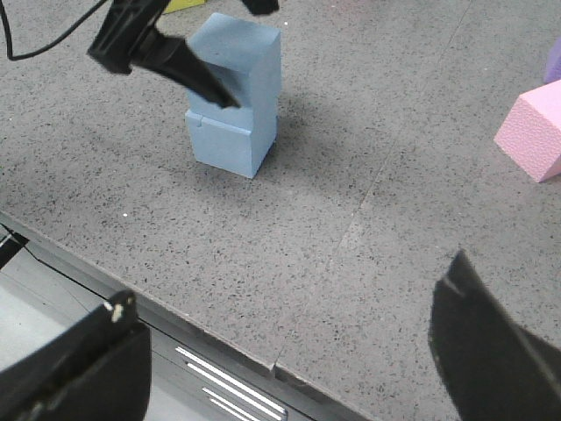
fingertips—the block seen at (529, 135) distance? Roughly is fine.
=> 364mm
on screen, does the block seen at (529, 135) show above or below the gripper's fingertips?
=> above
